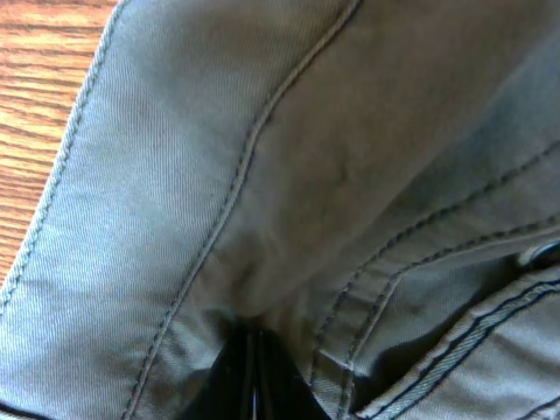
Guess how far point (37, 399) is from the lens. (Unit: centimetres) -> ~12.0cm
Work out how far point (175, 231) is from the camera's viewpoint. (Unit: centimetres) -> ~10.0cm
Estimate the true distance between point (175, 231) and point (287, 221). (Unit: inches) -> ~1.2in
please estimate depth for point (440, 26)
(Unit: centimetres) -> ~7.7cm
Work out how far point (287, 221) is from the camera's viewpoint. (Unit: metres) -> ~0.094m
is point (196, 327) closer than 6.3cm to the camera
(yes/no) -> no
